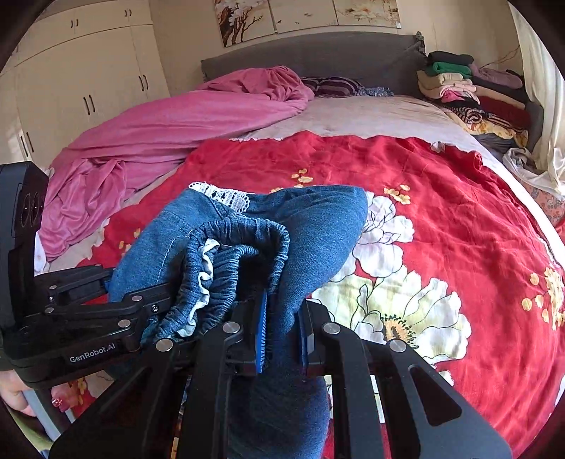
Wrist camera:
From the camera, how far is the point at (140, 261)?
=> 13.3 cm
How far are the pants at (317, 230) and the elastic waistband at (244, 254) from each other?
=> 4.5 cm
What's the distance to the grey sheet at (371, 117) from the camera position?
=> 72.6 cm
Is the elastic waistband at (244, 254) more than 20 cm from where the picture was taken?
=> No
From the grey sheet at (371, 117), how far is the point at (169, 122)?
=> 74.0 cm
